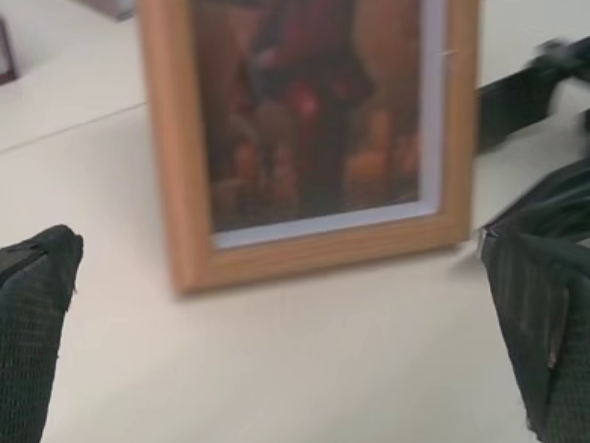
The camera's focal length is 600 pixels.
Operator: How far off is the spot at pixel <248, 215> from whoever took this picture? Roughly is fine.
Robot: 23 centimeters
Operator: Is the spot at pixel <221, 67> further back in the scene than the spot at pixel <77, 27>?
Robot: No
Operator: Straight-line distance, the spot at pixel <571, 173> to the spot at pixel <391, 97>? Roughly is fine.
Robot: 7 centimeters
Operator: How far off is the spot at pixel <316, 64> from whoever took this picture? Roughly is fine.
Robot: 22 centimeters
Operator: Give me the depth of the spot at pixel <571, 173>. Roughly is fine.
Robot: 22 centimeters
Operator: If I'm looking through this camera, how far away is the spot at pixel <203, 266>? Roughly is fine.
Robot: 22 centimeters
